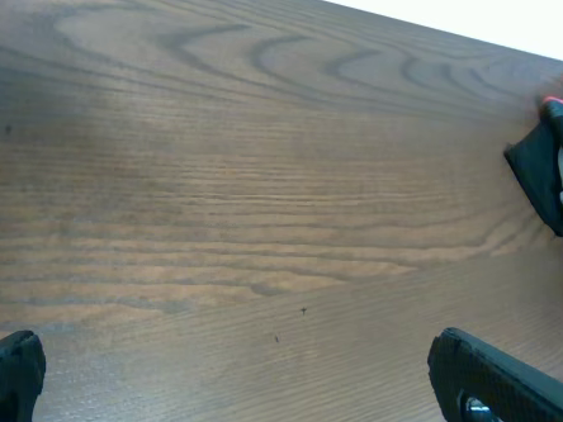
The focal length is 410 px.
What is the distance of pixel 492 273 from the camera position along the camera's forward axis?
538 millimetres

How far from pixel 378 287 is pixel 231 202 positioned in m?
0.178

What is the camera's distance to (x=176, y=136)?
0.360m

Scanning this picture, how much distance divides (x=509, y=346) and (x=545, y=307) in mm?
106

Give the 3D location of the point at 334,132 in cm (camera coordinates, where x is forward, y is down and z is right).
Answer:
(46.6, -8.8, 5.7)

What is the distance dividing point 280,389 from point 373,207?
0.718 feet

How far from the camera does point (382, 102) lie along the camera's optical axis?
527 mm

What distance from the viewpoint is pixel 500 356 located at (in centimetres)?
8.1

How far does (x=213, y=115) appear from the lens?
0.387m

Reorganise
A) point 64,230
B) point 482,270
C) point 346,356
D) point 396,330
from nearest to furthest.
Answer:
point 64,230
point 346,356
point 396,330
point 482,270

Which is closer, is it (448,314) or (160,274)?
(160,274)

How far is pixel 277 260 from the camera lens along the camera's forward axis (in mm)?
377

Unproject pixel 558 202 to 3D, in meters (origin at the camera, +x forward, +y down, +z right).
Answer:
(0.651, -0.014, 0.408)

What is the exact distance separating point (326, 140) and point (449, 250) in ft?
0.657

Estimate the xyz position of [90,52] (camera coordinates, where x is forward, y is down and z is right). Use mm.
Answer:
(338, -137, -165)

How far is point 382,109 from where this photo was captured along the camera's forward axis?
0.523 m

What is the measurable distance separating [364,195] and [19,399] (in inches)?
16.15

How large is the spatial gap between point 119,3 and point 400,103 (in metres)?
0.355

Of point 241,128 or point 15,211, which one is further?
point 241,128

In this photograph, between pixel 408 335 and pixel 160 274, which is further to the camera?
pixel 408 335

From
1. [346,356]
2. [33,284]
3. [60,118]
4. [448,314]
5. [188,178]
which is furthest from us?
[448,314]

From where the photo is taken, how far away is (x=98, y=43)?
344mm

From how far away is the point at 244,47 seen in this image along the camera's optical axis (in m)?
0.433
